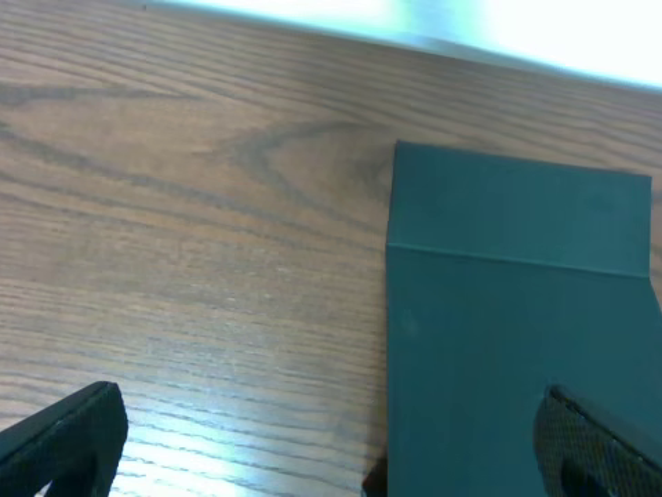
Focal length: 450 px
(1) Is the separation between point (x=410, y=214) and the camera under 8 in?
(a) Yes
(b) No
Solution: b
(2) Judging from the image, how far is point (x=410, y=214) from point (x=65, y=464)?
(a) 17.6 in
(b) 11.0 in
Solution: b
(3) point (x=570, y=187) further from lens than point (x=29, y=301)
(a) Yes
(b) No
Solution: a
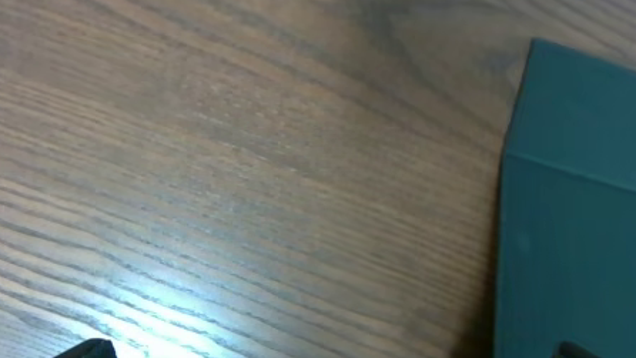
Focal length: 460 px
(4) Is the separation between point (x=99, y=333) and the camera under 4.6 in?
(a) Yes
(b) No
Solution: b
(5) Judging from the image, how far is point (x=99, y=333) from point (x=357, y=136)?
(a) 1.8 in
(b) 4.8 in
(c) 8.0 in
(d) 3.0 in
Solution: c
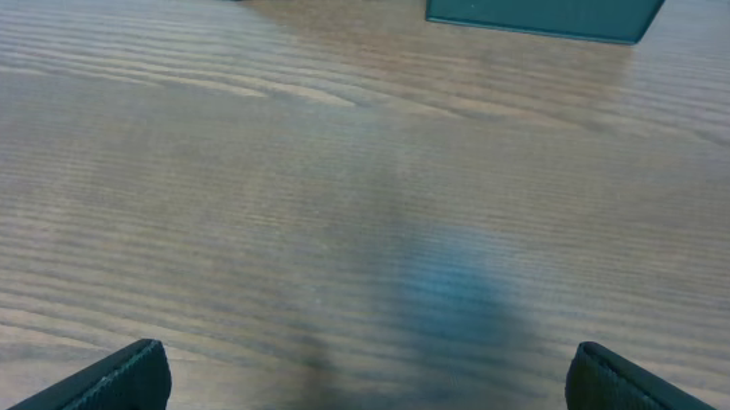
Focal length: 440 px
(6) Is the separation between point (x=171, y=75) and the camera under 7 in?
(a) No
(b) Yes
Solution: a
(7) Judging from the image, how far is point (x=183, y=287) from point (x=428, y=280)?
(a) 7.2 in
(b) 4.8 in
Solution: b
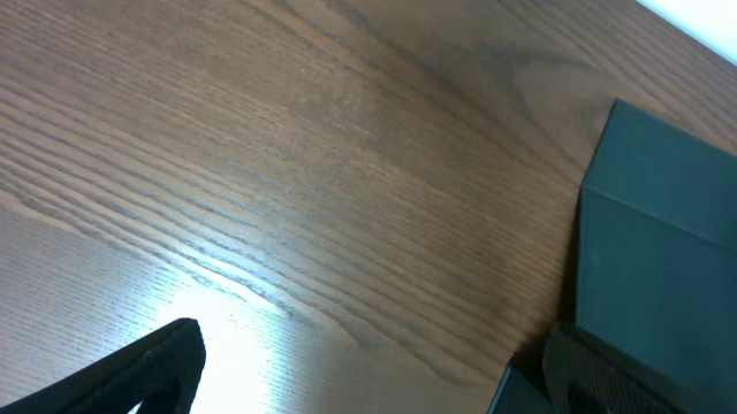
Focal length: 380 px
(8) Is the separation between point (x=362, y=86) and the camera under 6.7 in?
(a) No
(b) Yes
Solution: a
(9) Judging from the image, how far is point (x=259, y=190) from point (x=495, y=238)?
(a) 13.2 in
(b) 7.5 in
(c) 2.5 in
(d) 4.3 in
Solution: b
